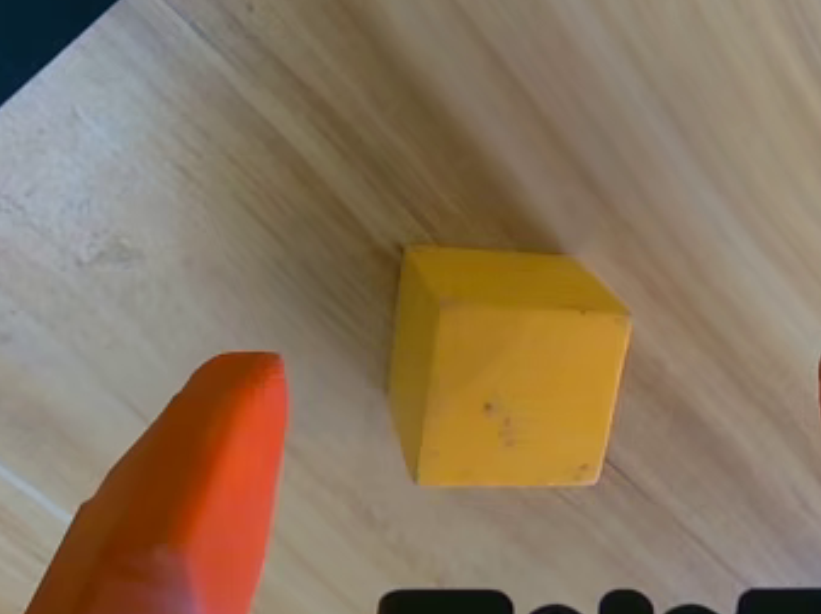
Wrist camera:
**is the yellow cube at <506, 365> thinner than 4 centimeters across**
nope

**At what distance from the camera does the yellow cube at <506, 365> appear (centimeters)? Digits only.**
18.7

